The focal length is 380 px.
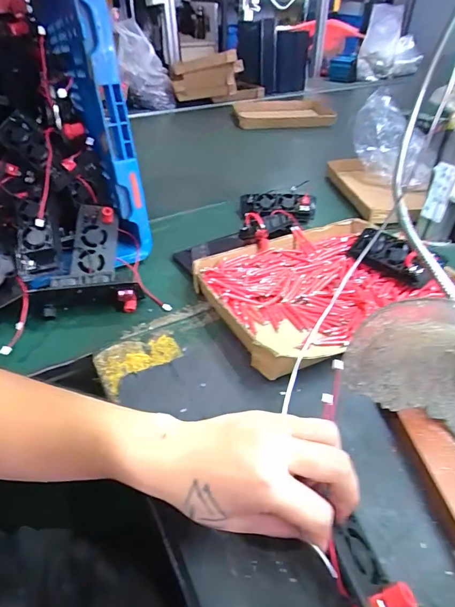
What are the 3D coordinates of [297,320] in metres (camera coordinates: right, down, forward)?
(0.089, 0.021, 0.481)

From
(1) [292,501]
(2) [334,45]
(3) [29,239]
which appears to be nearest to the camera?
(1) [292,501]

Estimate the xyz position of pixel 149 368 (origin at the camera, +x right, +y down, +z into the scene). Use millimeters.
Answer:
(-89, 74, 434)

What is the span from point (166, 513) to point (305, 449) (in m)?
0.144

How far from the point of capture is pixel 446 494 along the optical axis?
31.1 centimetres

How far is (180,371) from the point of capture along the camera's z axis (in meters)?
0.433

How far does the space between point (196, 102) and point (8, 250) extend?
1.110 meters

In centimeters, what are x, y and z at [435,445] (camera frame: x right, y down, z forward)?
(18.8, 12.8, 34.3)

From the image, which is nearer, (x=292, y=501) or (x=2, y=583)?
(x=292, y=501)

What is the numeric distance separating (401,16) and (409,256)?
1564 mm

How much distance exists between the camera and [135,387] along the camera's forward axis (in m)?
0.411

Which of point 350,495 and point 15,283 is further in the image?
point 15,283

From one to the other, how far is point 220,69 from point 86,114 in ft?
3.099

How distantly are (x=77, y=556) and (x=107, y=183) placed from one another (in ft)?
1.562

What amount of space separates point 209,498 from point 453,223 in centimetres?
57.2

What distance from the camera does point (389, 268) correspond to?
0.510 m

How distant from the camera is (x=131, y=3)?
1.552 m

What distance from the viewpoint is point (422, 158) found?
0.778m

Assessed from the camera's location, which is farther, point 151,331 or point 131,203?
point 131,203

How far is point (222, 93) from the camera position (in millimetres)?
1384

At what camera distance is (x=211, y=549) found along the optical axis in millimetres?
297

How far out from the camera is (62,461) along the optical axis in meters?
0.293

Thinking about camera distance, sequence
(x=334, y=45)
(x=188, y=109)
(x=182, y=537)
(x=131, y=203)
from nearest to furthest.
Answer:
(x=182, y=537) < (x=131, y=203) < (x=188, y=109) < (x=334, y=45)
